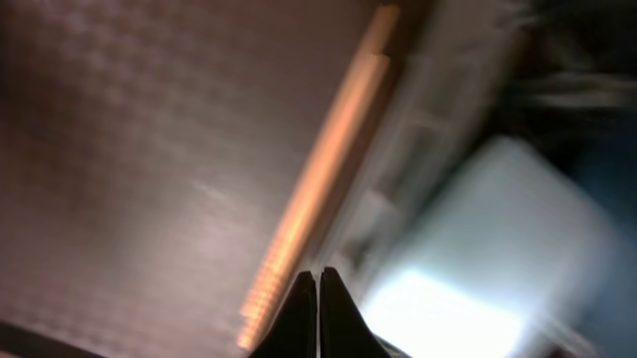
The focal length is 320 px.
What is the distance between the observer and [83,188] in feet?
0.767

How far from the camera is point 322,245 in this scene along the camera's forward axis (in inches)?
9.34

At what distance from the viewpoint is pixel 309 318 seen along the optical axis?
63 mm

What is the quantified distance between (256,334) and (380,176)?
0.160 metres

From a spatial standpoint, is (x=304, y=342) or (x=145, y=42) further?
(x=145, y=42)

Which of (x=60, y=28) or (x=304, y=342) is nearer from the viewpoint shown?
(x=304, y=342)

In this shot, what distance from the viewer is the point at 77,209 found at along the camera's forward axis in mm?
238

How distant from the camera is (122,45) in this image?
0.210 metres

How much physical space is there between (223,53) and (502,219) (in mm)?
195

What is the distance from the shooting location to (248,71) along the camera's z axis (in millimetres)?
212

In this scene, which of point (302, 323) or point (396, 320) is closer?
point (302, 323)

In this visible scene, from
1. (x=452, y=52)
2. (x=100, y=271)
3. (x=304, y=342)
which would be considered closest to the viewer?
(x=304, y=342)

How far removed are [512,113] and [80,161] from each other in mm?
300

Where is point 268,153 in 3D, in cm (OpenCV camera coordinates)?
(-3.3, -1.6, 22.4)

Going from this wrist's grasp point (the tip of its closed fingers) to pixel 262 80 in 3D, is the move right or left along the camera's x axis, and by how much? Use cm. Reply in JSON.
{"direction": "left", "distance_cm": 3.5}

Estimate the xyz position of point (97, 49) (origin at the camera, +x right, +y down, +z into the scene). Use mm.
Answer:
(-144, -85, 211)

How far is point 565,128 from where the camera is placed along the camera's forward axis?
8.23 inches

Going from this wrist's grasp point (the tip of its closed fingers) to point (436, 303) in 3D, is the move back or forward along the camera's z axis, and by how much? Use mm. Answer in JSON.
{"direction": "forward", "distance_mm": 80}

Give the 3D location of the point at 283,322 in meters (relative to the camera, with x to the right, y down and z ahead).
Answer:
(-0.006, 0.028, 0.061)

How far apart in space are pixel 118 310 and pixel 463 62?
0.315 m

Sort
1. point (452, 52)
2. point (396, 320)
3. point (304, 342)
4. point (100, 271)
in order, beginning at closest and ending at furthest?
point (304, 342), point (396, 320), point (452, 52), point (100, 271)

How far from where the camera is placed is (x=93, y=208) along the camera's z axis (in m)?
0.237

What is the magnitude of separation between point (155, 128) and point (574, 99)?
0.278 meters

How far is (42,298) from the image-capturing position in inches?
10.09

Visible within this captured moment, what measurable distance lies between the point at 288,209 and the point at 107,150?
13.4 centimetres

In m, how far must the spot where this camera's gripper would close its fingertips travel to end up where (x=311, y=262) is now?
0.149

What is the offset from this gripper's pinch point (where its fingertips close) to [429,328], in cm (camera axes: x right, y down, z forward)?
(6.3, 4.8, 8.2)
